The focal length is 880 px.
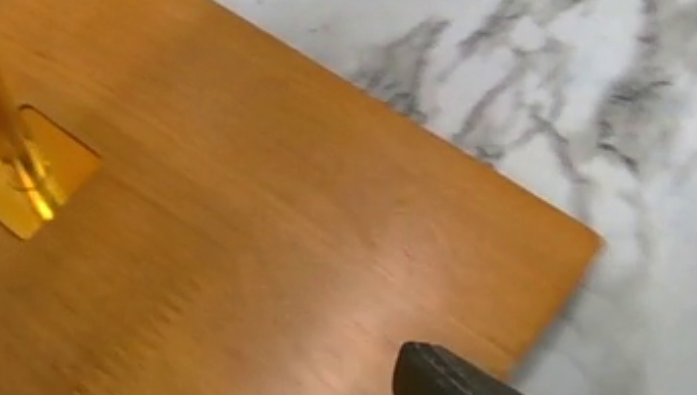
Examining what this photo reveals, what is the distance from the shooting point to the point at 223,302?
0.174 metres

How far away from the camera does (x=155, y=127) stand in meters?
0.193

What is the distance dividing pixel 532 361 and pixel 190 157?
0.276 ft

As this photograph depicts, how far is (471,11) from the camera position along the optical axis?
23.5cm

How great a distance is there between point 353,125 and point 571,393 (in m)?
0.072

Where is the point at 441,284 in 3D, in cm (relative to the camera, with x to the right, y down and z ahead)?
(1.7, 1.7, 17.8)

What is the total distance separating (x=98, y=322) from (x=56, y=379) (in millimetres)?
14

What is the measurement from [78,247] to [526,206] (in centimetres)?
9.2

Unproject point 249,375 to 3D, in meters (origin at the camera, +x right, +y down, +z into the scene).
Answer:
(-0.019, 0.034, 0.168)

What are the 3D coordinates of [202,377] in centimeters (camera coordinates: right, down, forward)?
(-2.8, 3.5, 16.7)

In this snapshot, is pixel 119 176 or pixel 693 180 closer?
pixel 119 176

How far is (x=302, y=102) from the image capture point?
0.197 metres

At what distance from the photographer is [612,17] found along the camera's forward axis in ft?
0.769

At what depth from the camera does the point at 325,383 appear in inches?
6.61

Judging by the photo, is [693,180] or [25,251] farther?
[693,180]

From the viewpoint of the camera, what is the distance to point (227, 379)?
167 millimetres

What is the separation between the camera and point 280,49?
0.203 meters

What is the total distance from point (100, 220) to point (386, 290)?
0.200ft

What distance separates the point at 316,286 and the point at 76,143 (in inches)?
2.48

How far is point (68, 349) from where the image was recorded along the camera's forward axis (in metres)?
0.169
